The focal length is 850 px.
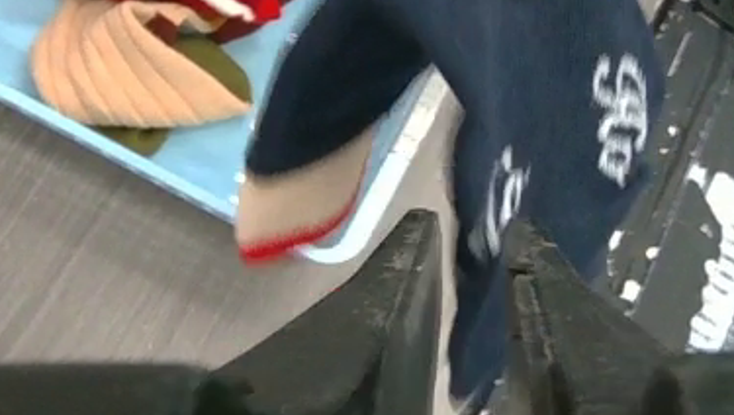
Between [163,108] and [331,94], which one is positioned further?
[163,108]

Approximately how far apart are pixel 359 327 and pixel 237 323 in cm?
39.5

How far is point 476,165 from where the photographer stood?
0.466 ft

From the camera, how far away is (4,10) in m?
0.475

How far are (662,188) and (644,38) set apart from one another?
401 millimetres

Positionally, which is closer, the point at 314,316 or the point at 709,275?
the point at 314,316

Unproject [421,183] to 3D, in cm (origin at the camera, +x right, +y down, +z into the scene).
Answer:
(3.4, -1.5, 51.0)

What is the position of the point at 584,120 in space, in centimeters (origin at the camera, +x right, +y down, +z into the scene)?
(4.3, -1.7, 16.2)

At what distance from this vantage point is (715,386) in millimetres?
33

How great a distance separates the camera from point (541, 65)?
155mm

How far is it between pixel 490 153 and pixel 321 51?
3.5 cm

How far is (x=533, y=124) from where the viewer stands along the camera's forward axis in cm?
15.5

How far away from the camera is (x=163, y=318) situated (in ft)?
1.554

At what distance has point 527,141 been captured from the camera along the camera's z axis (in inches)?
6.08

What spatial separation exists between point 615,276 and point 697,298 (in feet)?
0.197

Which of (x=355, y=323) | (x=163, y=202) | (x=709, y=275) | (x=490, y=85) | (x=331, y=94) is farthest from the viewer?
(x=709, y=275)

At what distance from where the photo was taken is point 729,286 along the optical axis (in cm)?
54.0

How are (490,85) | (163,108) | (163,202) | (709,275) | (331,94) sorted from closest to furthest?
(490,85)
(331,94)
(163,108)
(163,202)
(709,275)

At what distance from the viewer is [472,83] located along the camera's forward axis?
13.5cm

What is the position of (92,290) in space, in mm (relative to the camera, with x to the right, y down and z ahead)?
(-140, 42, 469)

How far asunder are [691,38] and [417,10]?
1.620 ft

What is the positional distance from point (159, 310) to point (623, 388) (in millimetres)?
422

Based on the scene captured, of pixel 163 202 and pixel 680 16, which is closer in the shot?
pixel 163 202
